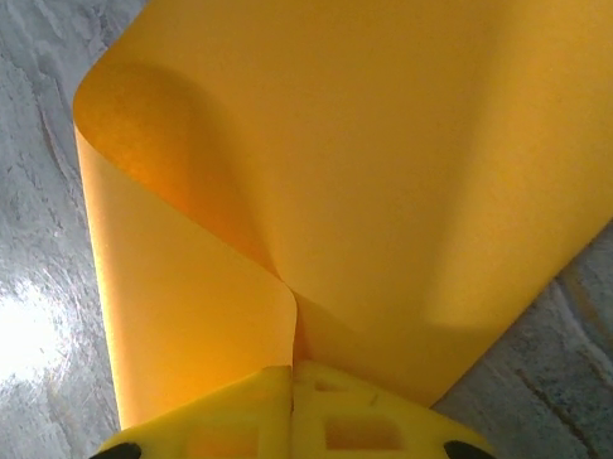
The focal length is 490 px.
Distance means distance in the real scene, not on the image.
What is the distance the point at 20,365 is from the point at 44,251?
43 millimetres

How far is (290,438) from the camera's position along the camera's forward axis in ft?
0.218

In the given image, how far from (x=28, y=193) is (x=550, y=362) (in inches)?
5.68

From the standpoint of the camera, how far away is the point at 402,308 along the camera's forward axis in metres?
0.083

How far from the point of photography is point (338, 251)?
88 mm

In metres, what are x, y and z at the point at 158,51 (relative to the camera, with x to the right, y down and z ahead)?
(-0.033, -0.040, 0.108)

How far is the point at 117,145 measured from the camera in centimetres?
11.6

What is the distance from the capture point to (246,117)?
0.316 feet

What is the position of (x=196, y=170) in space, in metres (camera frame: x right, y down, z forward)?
(-0.024, -0.013, 0.105)

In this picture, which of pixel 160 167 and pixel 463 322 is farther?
pixel 160 167

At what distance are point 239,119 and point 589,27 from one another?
2.39 inches

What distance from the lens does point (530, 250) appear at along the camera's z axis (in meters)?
0.073

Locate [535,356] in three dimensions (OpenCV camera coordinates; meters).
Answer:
(0.034, 0.019, 0.075)

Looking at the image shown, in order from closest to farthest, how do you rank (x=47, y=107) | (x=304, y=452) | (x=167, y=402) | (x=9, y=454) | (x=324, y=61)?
(x=304, y=452) < (x=324, y=61) < (x=167, y=402) < (x=47, y=107) < (x=9, y=454)

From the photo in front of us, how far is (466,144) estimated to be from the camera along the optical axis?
0.075 metres

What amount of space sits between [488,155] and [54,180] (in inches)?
4.69

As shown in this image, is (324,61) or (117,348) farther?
(117,348)

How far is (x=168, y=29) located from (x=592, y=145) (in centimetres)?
8.6

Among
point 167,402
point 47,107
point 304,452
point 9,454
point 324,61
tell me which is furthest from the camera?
point 9,454

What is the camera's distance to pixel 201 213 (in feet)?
0.343

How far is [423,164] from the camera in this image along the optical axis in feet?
0.258

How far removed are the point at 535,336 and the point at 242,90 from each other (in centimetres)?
6.7

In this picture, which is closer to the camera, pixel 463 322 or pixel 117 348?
pixel 463 322
